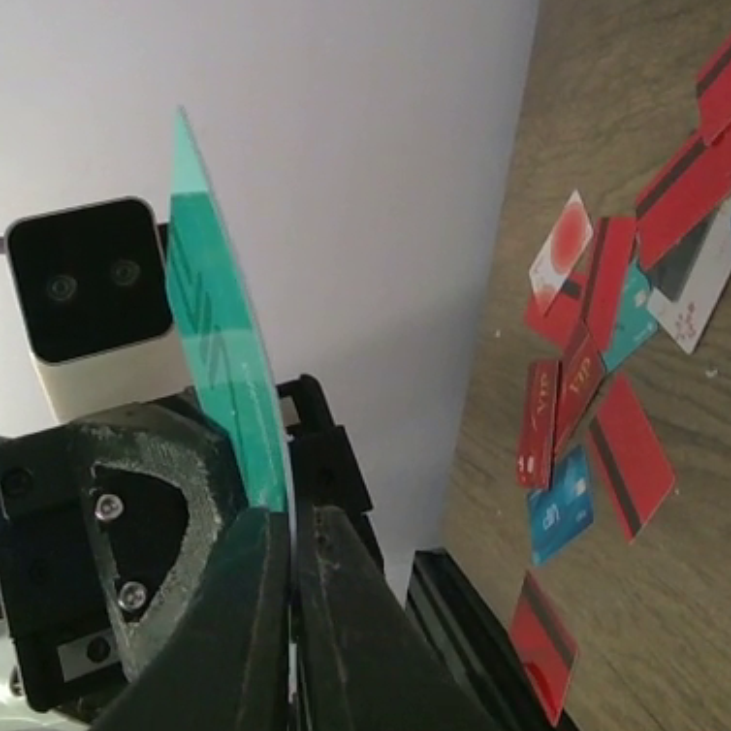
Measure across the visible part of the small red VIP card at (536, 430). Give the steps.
Actual size ≈ 9.3 cm
Endpoints: (532, 486), (543, 359)
Apparent size = √((543 - 532)² + (486 - 359)²) = 127 px
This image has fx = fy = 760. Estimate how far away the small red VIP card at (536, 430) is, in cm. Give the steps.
Depth = focal length × actual size / apparent size = 760 × 9.3 / 127 = 55.7 cm
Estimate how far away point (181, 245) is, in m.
0.146
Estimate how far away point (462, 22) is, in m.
0.770
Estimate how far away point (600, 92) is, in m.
0.550
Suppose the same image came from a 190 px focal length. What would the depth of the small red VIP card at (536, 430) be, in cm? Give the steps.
Depth = focal length × actual size / apparent size = 190 × 9.3 / 127 = 13.9 cm
